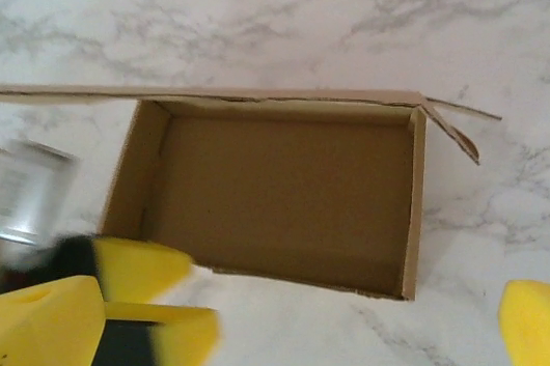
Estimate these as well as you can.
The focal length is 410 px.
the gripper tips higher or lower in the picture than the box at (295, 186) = lower
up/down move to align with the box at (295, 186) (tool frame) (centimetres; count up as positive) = -13
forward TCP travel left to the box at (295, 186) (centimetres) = 27
